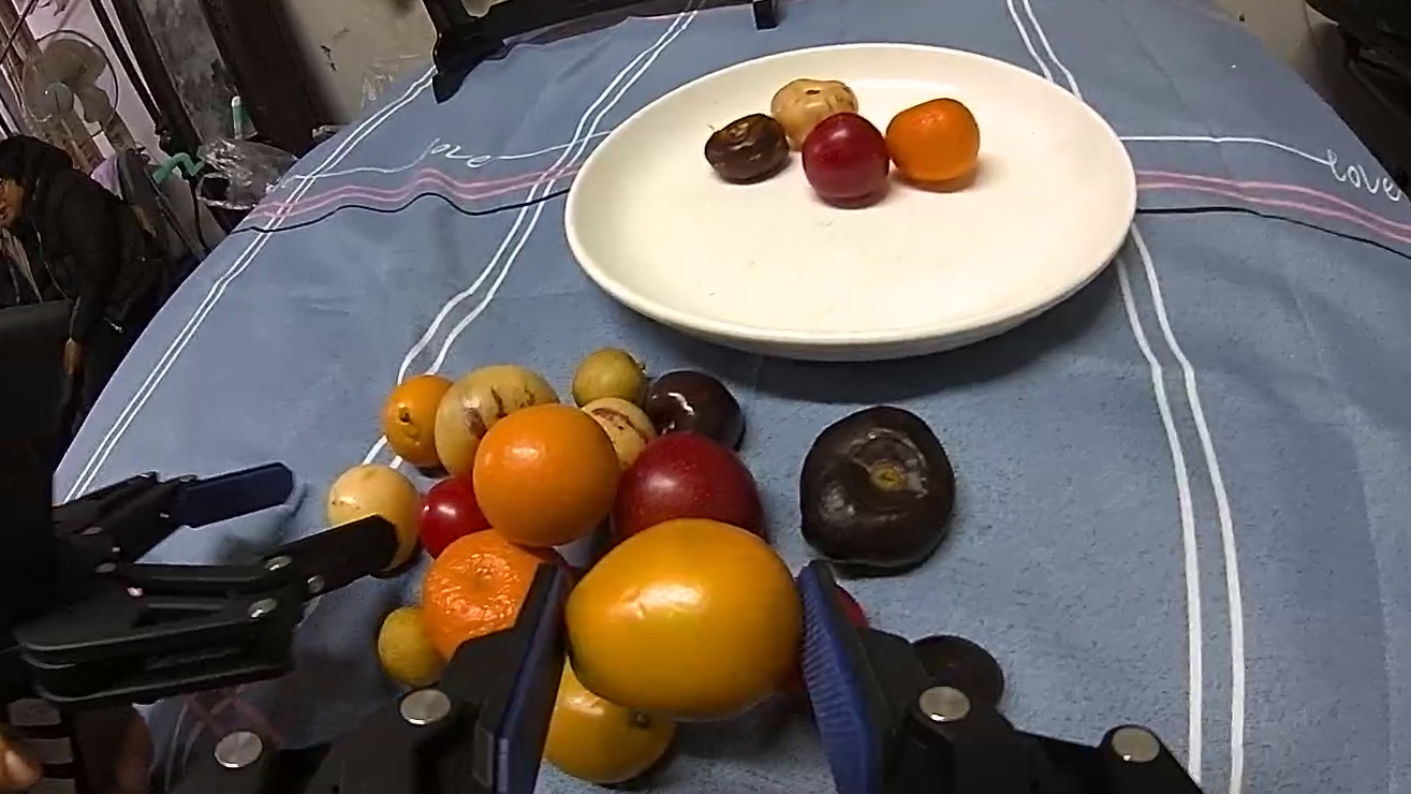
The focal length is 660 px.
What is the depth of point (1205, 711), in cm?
11.8
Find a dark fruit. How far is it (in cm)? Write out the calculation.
Location: (878, 474)
Edge pixels: (799, 488), (954, 488)
Apparent size = 954 - 799 = 155 px
Real size ≈ 4.3 cm
Depth = focal length · real size / apparent size = 660 · 4.3 / 155 = 18.3 cm
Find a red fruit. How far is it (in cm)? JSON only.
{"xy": [842, 150], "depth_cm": 26.3}
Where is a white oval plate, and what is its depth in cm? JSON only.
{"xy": [759, 266], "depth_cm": 27.0}
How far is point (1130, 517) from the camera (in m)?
0.160
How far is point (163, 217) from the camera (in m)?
1.449
